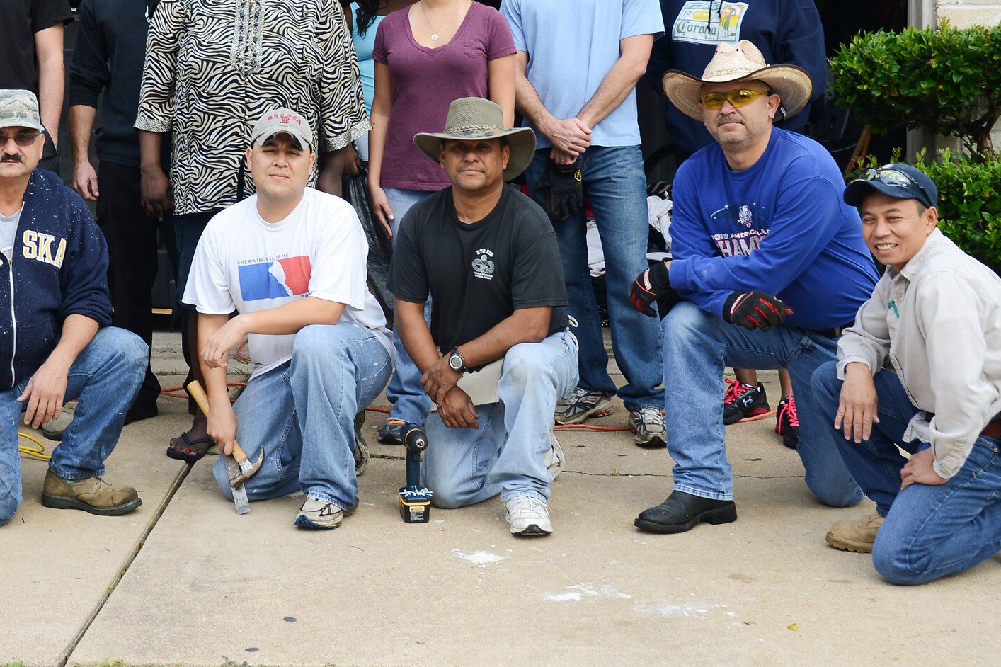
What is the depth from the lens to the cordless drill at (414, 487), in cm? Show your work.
Opposite edges: (415, 426), (415, 522)
Actual span across the view: about 27.8 cm
Apparent span = 522 - 426 = 96 px
Focal length: about 1340 px
Depth = focal length * actual span / apparent span = 1340 * 27.8 / 96 = 388.0 cm
